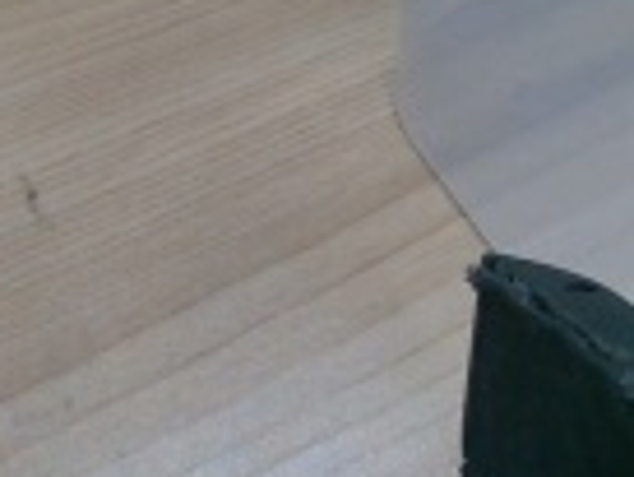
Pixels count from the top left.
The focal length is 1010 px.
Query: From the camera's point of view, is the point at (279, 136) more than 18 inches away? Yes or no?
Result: No
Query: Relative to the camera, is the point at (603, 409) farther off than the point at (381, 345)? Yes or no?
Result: No
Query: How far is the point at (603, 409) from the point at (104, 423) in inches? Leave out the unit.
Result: 5.1
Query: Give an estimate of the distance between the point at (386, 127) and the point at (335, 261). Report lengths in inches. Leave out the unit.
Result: 1.4
